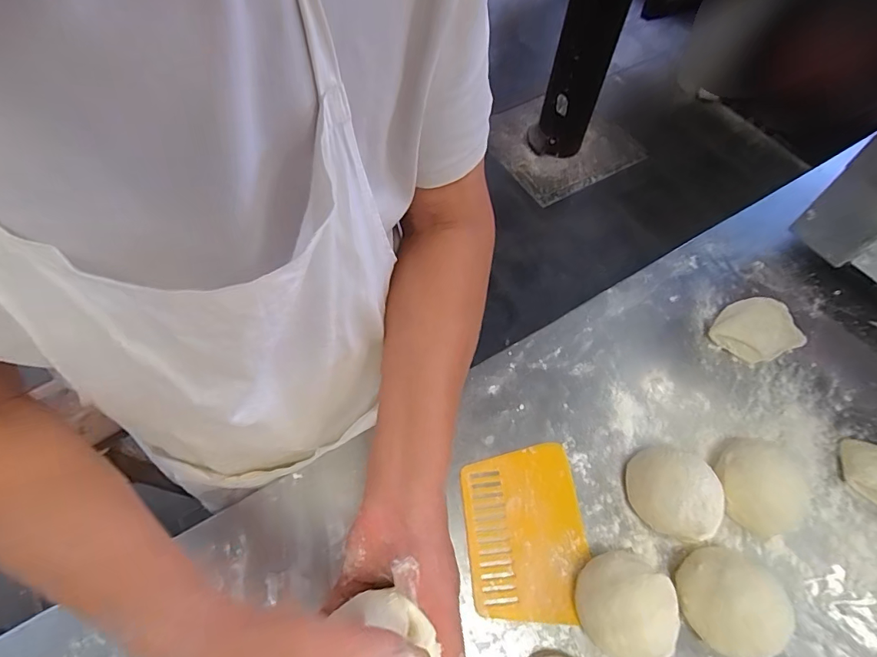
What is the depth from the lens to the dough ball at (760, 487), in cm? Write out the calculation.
Opposite edges: (760, 439), (760, 537)
True size parallel to the image plane ≈ 10.0 cm
Size in pixels = 537 − 439 = 98 px
Focal length ≈ 460 px
Depth = focal length × true size ÷ size in pixels = 460 × 10.0 ÷ 98 = 46.9 cm
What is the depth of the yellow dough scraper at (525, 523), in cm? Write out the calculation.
Opposite edges: (516, 449), (538, 623)
True size parallel to the image plane ≈ 17.5 cm
Size in pixels = √((538 − 516)² + (623 − 449)²) = 175 px
Depth = focal length × true size ÷ size in pixels = 460 × 17.5 ÷ 175 = 46.0 cm
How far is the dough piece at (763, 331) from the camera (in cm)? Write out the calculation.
Opposite edges: (712, 343), (788, 308)
True size parallel to the image plane ≈ 10.3 cm
Size in pixels = √((788 − 712)² + (343 − 308)²) = 84 px
Depth = focal length × true size ÷ size in pixels = 460 × 10.3 ÷ 84 = 56.4 cm
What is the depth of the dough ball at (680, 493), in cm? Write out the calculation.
Opposite edges: (625, 493), (724, 494)
True size parallel to the image plane ≈ 9.8 cm
Size in pixels = √((724 − 625)² + (494 − 493)²) = 99 px
Depth = focal length × true size ÷ size in pixels = 460 × 9.8 ÷ 99 = 45.5 cm
